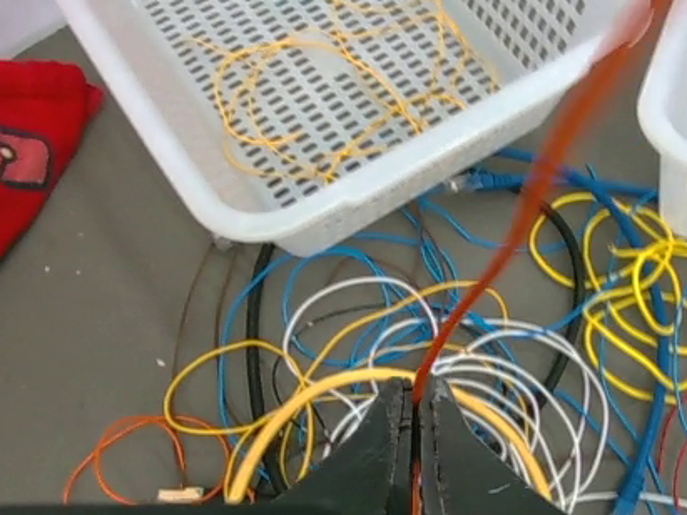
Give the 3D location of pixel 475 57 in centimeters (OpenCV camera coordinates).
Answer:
(9.2, -13.8, 45.8)

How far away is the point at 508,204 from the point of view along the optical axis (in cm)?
41.7

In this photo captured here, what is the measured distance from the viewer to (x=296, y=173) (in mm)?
436

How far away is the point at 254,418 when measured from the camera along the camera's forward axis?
0.351 meters

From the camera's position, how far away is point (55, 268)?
0.431 meters

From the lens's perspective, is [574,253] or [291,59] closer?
[574,253]

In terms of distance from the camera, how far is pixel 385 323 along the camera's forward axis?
375 mm

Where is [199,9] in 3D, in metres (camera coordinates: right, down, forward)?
(-0.105, -0.182, 0.511)

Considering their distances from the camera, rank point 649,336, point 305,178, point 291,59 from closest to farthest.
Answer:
point 649,336, point 305,178, point 291,59

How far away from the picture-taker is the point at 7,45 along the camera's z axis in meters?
0.573

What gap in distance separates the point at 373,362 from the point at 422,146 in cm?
12.6

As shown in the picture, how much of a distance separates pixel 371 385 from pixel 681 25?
0.835 feet

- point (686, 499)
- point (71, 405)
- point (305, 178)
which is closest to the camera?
point (686, 499)

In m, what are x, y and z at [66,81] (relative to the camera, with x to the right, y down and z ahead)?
(-0.189, -0.120, 0.480)

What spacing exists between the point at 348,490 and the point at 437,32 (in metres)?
0.438

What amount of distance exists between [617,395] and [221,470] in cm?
21.7

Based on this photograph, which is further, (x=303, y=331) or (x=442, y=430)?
(x=303, y=331)

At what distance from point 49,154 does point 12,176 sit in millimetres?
33

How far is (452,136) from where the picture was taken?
0.309m

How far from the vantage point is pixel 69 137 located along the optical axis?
0.476 meters

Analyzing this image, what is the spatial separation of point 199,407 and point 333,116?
0.209 metres

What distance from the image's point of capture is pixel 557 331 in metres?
0.364

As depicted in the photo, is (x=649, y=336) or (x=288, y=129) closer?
(x=649, y=336)
